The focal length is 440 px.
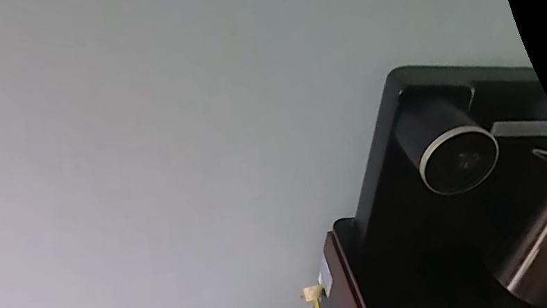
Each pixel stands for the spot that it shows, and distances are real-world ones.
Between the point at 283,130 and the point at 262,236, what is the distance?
0.891 feet

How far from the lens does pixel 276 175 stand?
26.06 inches

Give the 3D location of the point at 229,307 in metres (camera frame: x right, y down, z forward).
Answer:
(-0.088, 0.306, 0.874)

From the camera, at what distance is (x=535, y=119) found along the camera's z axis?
65.5 cm

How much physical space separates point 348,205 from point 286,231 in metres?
0.126

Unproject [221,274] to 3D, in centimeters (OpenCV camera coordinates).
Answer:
(-9.5, 22.1, 80.6)

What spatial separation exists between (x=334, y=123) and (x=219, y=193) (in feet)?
0.648

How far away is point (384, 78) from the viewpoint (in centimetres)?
64.5

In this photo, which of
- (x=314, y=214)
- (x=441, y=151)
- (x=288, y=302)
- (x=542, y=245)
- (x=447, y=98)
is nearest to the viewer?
(x=441, y=151)

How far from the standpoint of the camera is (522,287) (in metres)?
0.695

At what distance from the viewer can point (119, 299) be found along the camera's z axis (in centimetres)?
73.9

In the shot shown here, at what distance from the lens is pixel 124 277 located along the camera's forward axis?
70.9 centimetres

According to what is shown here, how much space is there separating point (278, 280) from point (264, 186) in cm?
30.5

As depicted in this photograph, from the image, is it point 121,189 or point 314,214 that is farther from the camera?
point 314,214

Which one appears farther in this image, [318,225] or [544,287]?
[318,225]

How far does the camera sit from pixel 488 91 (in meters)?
0.608

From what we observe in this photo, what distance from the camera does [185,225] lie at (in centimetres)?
66.8

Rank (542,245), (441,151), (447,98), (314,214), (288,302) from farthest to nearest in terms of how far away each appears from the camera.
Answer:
(288,302) > (314,214) > (542,245) > (447,98) > (441,151)

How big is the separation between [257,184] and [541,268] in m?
0.451

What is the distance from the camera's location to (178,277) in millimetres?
761

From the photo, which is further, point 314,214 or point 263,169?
point 314,214

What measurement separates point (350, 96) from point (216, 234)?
311mm

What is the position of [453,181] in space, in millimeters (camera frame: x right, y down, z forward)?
(230, 35, 559)
